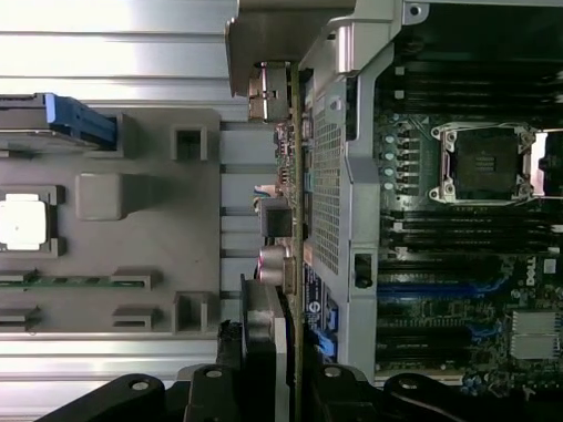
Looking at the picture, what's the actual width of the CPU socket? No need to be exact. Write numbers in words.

Eight centimetres

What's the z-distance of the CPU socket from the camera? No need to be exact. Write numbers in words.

Thirty-nine centimetres

